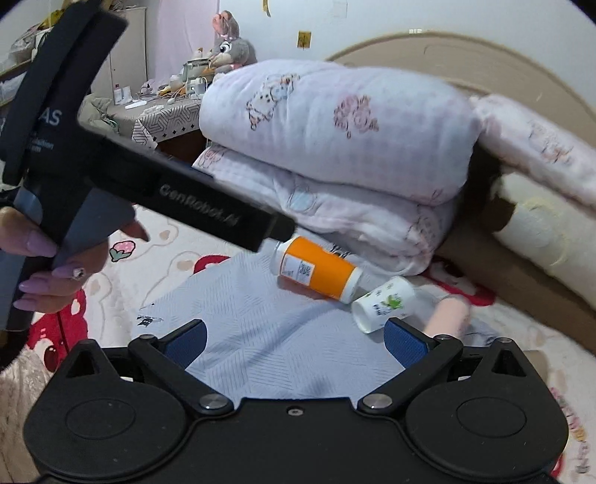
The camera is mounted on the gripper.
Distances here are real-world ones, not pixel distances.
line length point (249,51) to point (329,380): 150.2 centimeters
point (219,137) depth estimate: 60.5 centimeters
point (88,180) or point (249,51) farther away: Point (249,51)
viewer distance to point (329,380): 34.3 centimeters
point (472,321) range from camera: 41.0 centimeters
